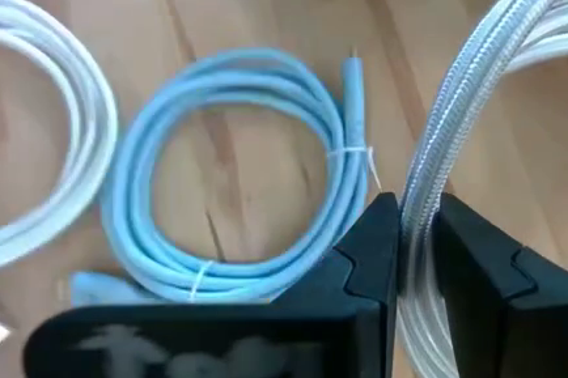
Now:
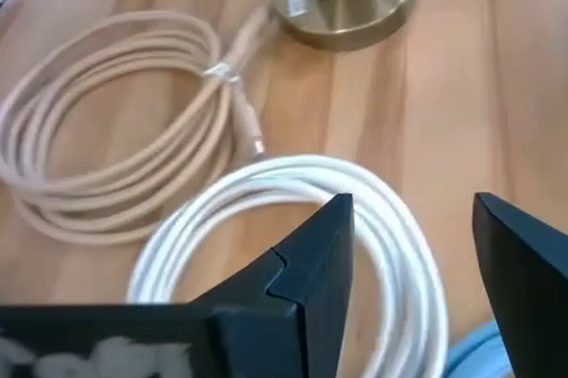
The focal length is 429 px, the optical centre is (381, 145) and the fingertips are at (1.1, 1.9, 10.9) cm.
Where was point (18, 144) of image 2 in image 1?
out of view
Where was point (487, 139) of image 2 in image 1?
out of view
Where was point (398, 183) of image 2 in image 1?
[66, 15]
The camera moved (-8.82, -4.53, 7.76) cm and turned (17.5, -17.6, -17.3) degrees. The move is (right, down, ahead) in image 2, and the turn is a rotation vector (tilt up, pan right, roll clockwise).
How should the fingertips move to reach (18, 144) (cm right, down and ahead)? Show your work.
In image 1: out of view, so can't triangulate
Estimated depth ≈ 25.2 cm
Right of the camera ≈ -21.6 cm
Down from the camera ≈ -0.1 cm
From the fingertips = (right, down, depth) - fingertips = (-21.6, -0.1, 25.2) - (1.1, 1.9, 10.9) = (-22.7, -2.0, 14.3) cm
Between the fingers? no
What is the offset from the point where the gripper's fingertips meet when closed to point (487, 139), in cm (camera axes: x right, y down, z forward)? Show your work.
In image 1: out of view, so can't triangulate
Estimated depth ≈ 23.4 cm
Right of the camera = (x - centre x) × depth / focal length = (487 - 381) × 23.4 / 429 = 5.8 cm
Down from the camera = (y - centre y) × depth / focal length = (139 - 145) × 23.4 / 429 = -0.3 cm
From the fingertips = (right, down, depth) - fingertips = (5.8, -0.3, 23.4) - (1.1, 1.9, 10.9) = (4.7, -2.2, 12.5) cm
Between the fingers? no
